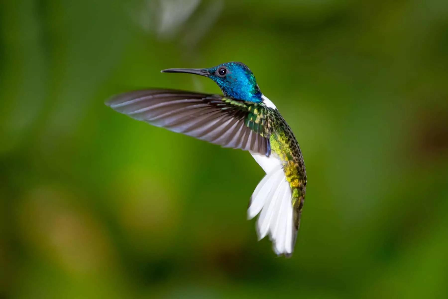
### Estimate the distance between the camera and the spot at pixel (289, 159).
~0.270m

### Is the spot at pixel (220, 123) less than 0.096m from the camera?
no

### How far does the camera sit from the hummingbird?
~0.241m

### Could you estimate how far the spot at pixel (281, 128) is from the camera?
~0.264m

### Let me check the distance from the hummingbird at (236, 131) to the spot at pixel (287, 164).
~0.039m

